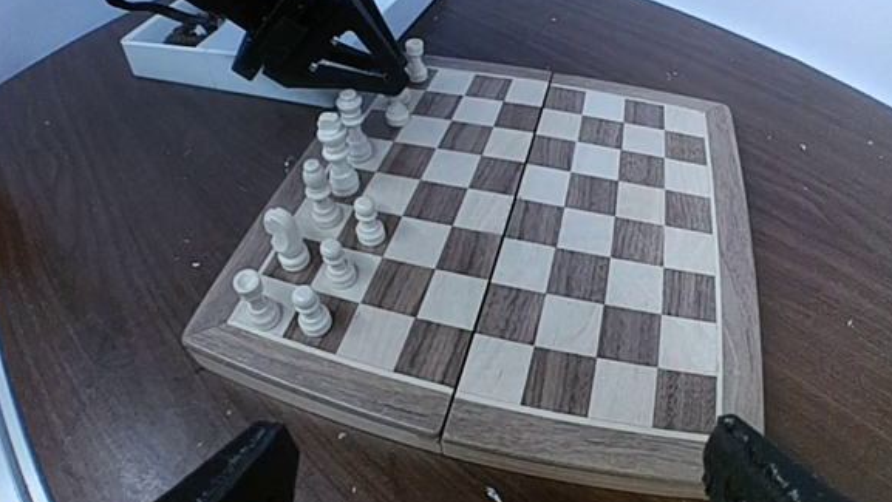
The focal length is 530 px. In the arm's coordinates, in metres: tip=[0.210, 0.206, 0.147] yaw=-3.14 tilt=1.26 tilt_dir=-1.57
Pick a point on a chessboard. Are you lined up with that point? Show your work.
Chessboard: at (551, 314)
Going straight down, the gripper lands: below the image
Error right in the image ≈ 0.028 m
Error up in the image ≈ 0.108 m
Image right, in the arm's axes = (cos(yaw), sin(yaw)) = (cos(-3.14), sin(-3.14)) = (-1.000, -0.002)
Image up, in the arm's axes = (-sin(yaw), cos(yaw)) = (0.002, -1.000)
Move = error right · image right + error up · image up = 0.028 · (-1.000, -0.002) + 0.108 · (0.002, -1.000) = (-0.028, -0.108) m
Goal = tip + move = (0.210, 0.206) + (-0.028, -0.108) = (0.182, 0.098) m
Length of the move = √((-0.028)² + (-0.108)²) = 0.112 m
Lined up (within 0.02 m)? 0.112 ≥ 0.02, so no
